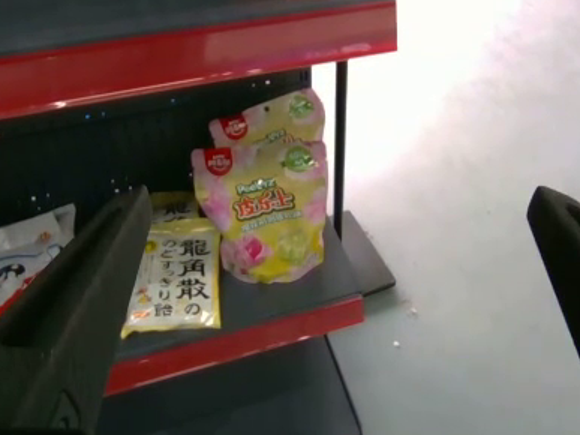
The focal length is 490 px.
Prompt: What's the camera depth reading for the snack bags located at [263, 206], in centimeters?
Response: Depth: 69.7 cm.

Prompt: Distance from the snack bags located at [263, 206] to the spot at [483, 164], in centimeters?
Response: approx 125.9 cm

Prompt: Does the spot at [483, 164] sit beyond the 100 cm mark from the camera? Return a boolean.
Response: True

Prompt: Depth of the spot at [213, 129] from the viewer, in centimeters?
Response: Estimated at 66.4 cm.

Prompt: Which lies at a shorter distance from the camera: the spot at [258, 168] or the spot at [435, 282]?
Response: The closer one is the spot at [258, 168].

